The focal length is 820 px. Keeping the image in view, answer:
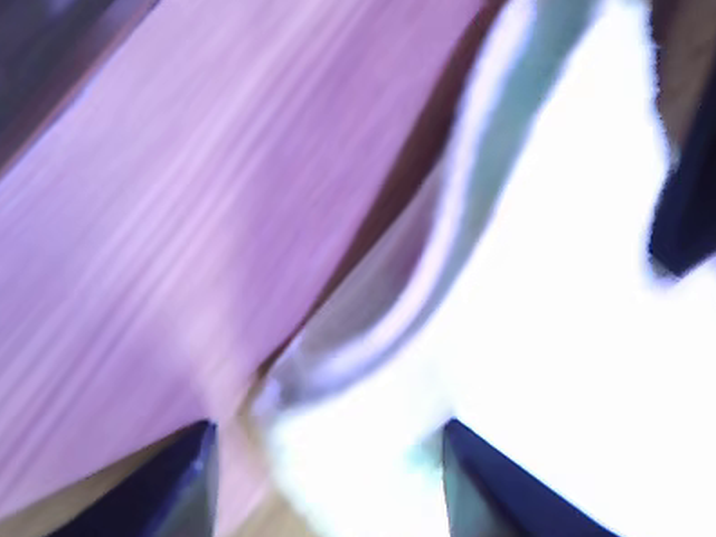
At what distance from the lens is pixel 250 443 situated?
142mm

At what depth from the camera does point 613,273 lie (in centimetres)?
18.8

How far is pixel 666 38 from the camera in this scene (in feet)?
0.72

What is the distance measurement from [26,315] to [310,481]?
59 millimetres

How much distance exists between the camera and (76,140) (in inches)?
4.57

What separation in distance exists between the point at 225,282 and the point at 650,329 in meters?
0.11

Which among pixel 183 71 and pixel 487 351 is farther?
pixel 487 351

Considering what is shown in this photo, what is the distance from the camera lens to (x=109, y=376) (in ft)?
0.40

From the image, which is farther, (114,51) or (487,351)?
(487,351)

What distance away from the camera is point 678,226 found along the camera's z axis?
7.66 inches

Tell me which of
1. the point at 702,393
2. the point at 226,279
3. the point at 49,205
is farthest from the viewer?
the point at 702,393

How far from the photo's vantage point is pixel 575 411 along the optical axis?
0.606ft

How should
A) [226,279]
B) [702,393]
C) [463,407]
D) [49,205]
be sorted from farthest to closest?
1. [702,393]
2. [463,407]
3. [226,279]
4. [49,205]

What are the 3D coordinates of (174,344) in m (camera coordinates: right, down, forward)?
(-0.029, 0.012, 0.129)

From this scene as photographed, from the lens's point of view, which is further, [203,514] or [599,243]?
[599,243]

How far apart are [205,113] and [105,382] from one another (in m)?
0.04

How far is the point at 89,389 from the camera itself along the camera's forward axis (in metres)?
0.12

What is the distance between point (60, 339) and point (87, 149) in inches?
1.09

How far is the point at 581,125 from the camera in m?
0.17

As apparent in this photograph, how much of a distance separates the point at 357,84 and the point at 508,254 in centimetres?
4.5

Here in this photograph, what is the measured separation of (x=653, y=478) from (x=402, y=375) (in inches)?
3.73

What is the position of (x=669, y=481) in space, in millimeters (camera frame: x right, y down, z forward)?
(79, 54, 213)

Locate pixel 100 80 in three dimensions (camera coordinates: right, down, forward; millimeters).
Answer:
(-37, -27, 118)
